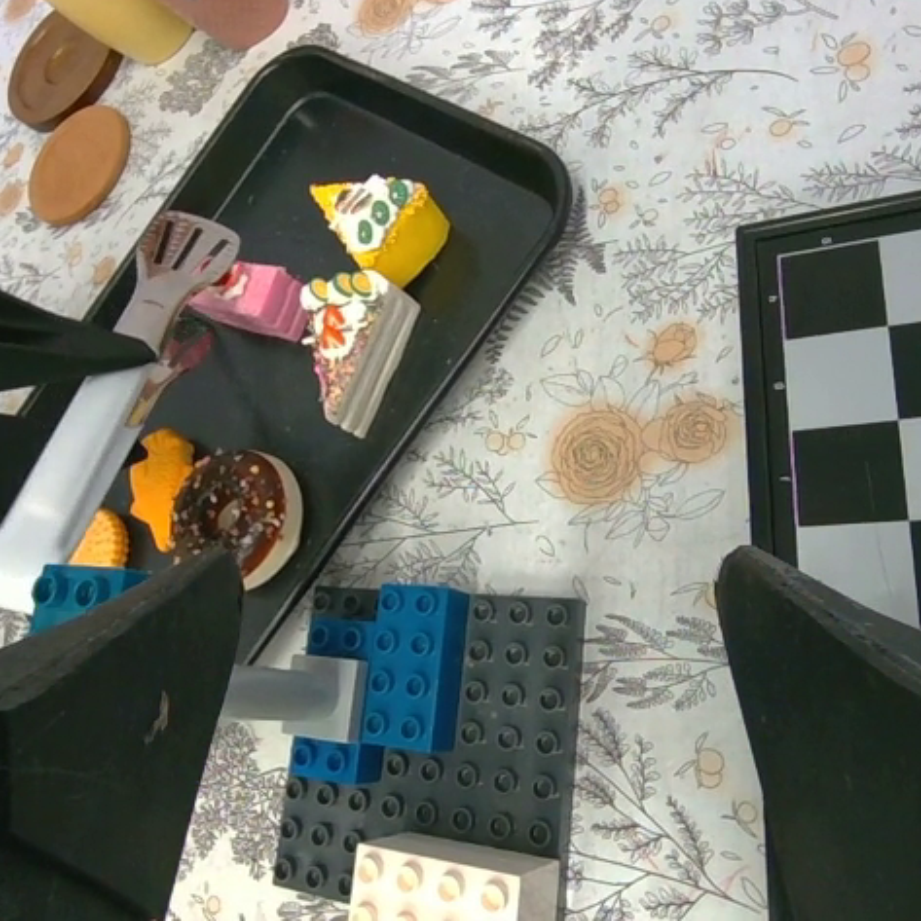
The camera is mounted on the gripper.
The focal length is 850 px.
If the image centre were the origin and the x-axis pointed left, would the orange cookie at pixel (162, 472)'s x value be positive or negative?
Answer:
positive
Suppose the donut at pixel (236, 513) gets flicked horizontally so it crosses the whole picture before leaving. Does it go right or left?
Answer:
right
